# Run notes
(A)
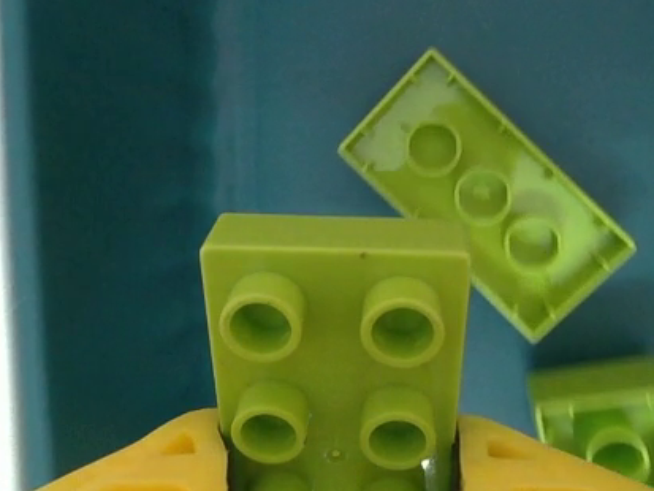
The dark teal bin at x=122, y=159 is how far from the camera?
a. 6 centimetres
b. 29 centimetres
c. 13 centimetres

c. 13 centimetres

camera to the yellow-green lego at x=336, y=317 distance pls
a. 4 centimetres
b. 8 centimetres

b. 8 centimetres

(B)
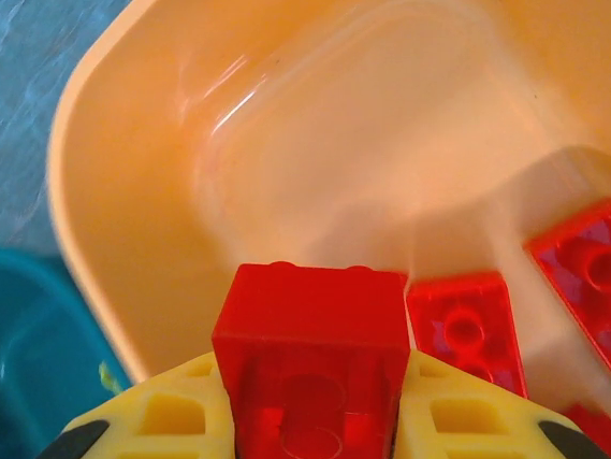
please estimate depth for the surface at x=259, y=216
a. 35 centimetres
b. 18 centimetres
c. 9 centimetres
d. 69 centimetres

b. 18 centimetres

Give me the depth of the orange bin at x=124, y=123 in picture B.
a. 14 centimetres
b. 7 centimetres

a. 14 centimetres

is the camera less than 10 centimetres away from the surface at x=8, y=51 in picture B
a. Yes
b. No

b. No

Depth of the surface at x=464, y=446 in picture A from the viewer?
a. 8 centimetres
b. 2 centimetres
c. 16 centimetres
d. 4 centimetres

a. 8 centimetres

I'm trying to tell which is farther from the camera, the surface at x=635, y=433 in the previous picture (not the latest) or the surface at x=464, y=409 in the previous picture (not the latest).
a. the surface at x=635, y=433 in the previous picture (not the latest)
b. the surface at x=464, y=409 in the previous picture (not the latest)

b. the surface at x=464, y=409 in the previous picture (not the latest)

